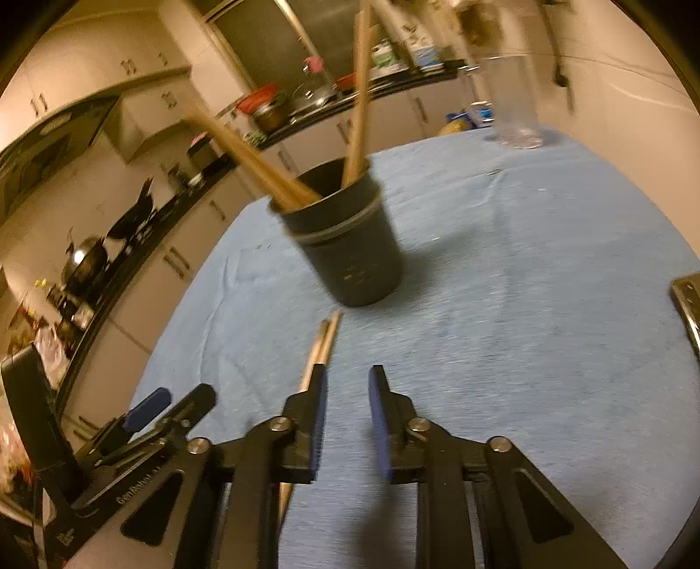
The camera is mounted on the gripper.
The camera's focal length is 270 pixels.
The distance between the lens and the spot at pixel (170, 120) is 116 cm.
Between the spot at pixel (227, 455) and the spot at pixel (428, 329), the one that lies farther from the camera is the spot at pixel (428, 329).
The straight-line distance between the spot at pixel (170, 120) and the spot at pixel (213, 163) is 50 cm.
The camera's distance to the spot at pixel (345, 132) comes out to 119 cm.
The image puts the spot at pixel (195, 131) at a depth of 163 cm.
